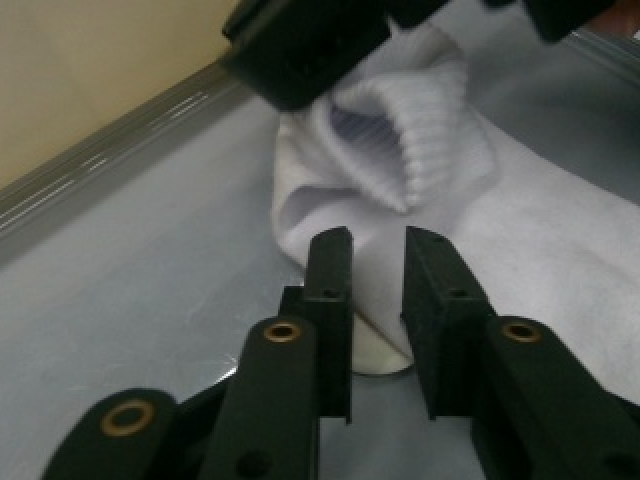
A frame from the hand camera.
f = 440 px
**Estimate how far from the lens the white sock near [549, 249] is. Measure in cm.**
around 11.3 cm

**What's the depth of the spot at pixel [497, 217] in this frame? Measure in cm.**
around 12.7 cm

**Next, the distance between the white sock near [549, 249] and the spot at pixel [165, 331]. Measure in cm.**
around 10.6 cm

**Tell me the distance between the camera and the spot at pixel [37, 195]. Measure in cm.**
around 14.0 cm

**What's the distance between the spot at pixel [37, 195] and the spot at pixel [467, 221]? Measure in cm.**
around 13.4 cm

**the depth at the spot at pixel [165, 331]? Measure in cm.**
around 12.1 cm

